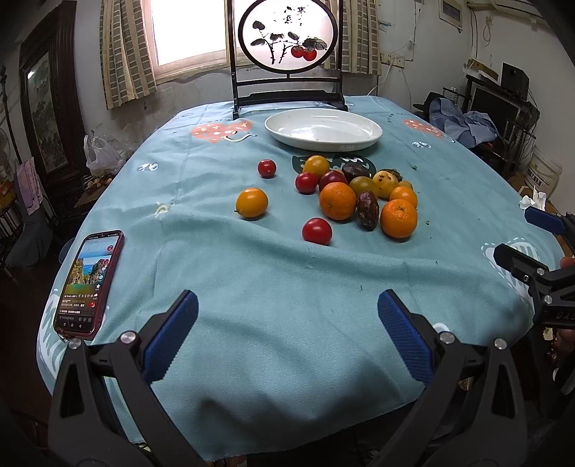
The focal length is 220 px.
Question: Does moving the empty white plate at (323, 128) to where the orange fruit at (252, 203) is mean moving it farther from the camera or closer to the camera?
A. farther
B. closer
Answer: B

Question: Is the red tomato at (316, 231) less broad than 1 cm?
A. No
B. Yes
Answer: A

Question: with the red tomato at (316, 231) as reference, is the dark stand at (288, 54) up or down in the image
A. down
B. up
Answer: B

